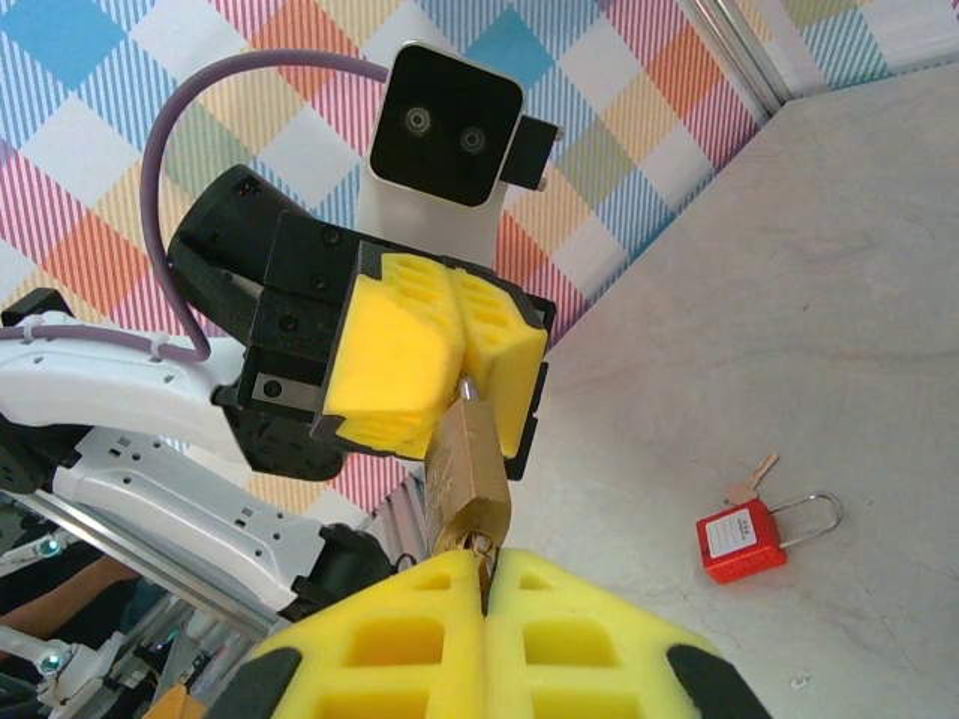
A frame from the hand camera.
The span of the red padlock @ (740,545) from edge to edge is 4 cm.
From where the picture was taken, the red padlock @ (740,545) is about 36 cm away.
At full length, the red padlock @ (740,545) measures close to 9 cm.
